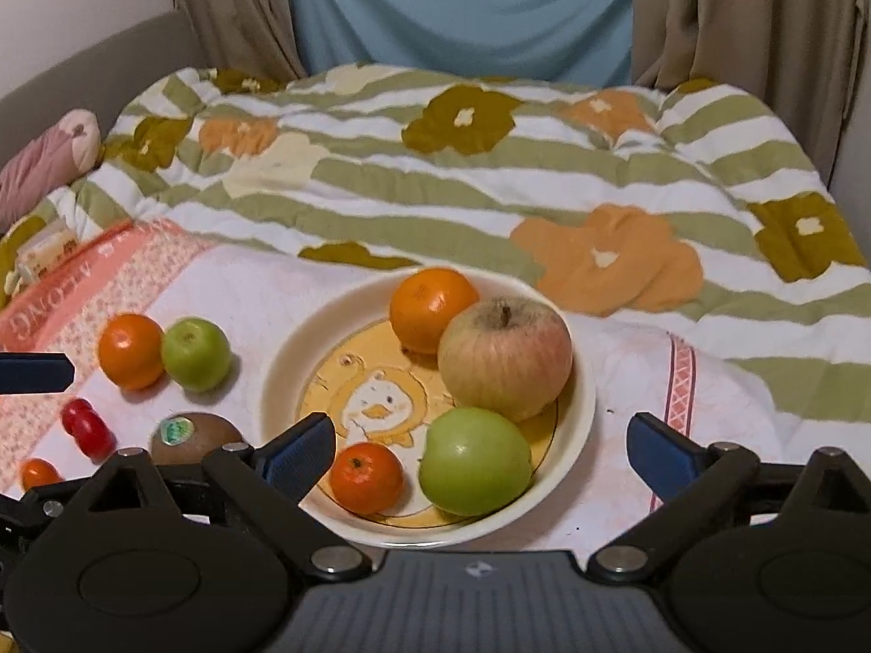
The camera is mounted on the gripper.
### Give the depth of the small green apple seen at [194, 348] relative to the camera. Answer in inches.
11.4 inches.

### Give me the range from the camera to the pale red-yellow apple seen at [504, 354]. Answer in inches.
9.5 inches.

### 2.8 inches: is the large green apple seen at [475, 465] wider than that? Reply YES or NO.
NO.

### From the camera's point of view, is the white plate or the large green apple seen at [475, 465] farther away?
The white plate.

